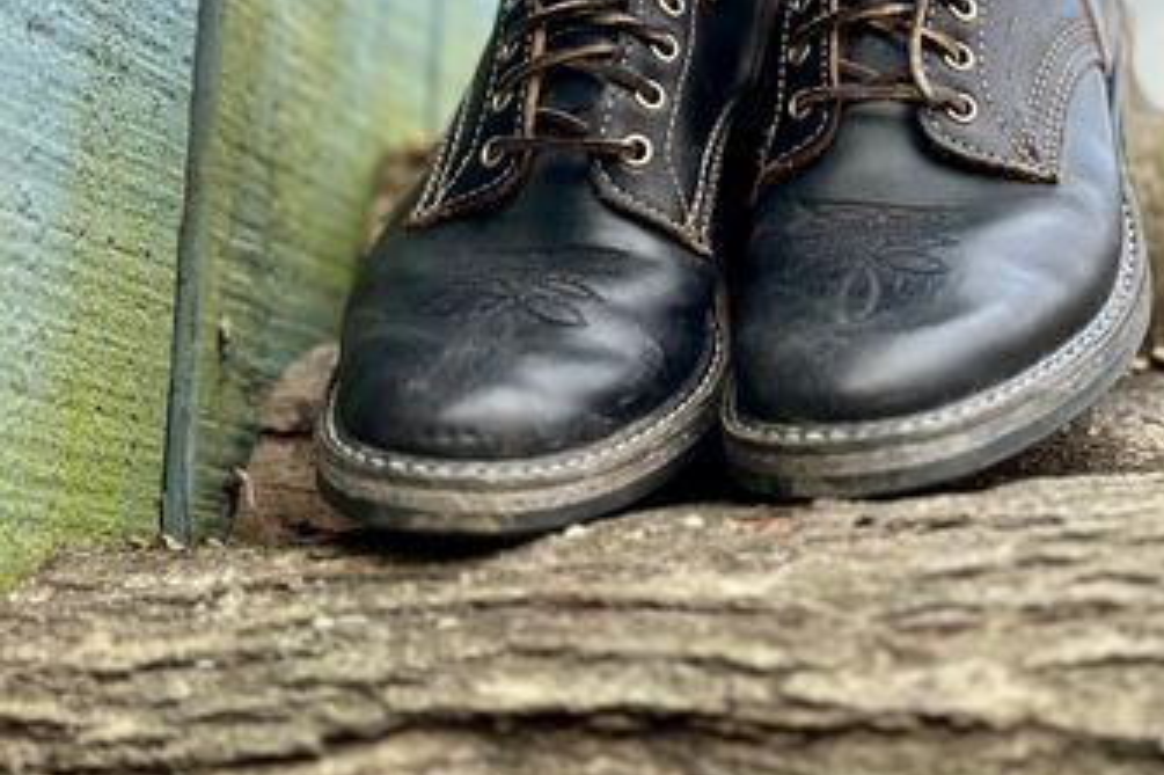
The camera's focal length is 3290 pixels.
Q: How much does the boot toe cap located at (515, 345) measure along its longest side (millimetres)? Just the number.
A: 102
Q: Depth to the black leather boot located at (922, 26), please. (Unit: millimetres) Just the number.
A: 958
